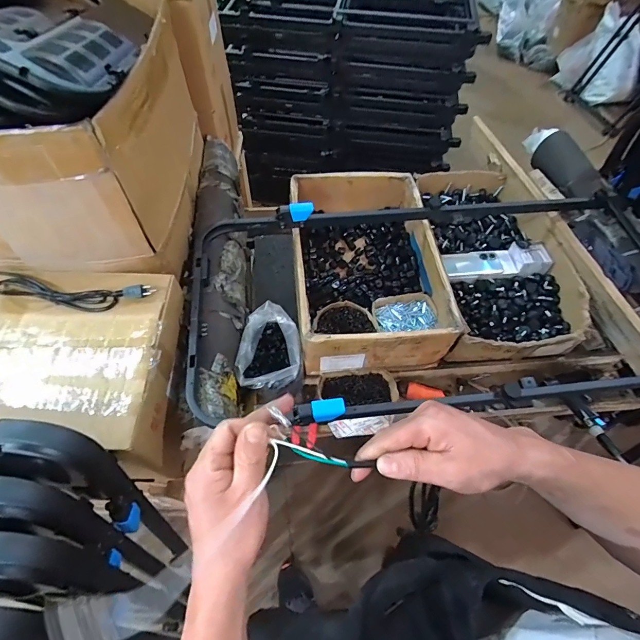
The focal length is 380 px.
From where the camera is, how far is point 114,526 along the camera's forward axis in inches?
23.71

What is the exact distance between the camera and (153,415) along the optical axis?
64.4 centimetres

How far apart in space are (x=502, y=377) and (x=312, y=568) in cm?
89.5

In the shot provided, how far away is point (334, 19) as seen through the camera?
1345 millimetres

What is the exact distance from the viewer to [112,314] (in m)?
0.70

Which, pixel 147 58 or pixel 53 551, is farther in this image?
pixel 147 58

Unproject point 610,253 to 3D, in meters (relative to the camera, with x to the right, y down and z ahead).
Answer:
(0.715, -0.164, 0.926)

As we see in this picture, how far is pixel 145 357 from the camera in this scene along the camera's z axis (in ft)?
2.12

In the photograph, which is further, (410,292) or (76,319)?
(410,292)

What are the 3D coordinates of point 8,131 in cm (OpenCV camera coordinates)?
(-42.3, -25.6, 51.1)

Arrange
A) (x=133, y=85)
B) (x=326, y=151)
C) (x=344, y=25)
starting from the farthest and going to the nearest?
1. (x=326, y=151)
2. (x=344, y=25)
3. (x=133, y=85)

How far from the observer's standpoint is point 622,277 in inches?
36.05

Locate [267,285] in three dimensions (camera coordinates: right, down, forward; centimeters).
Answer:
(-15.0, -9.9, 108.3)

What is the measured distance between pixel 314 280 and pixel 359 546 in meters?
0.96

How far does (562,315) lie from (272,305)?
750mm

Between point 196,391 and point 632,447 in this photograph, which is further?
point 632,447

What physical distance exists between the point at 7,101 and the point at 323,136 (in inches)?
55.06

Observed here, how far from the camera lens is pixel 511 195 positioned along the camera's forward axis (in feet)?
3.97

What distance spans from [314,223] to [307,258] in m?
0.12

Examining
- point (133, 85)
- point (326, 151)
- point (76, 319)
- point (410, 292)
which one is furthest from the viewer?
point (326, 151)

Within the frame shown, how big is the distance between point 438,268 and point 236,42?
128.2cm

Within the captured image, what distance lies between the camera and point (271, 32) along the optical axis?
1.42 m

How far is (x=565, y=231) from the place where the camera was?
988 mm
